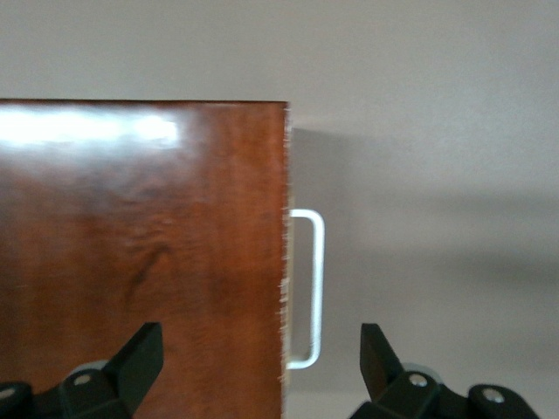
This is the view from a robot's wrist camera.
Tell me if the handle is further right than the fingers. Reply YES or NO.
YES
How far ahead of your fingertips is the handle, counting only the way the gripper faces? (in centimetres) Number only.
33
Given the wrist camera frame, should the end effector be moved up or down to point directly at the handle?
down
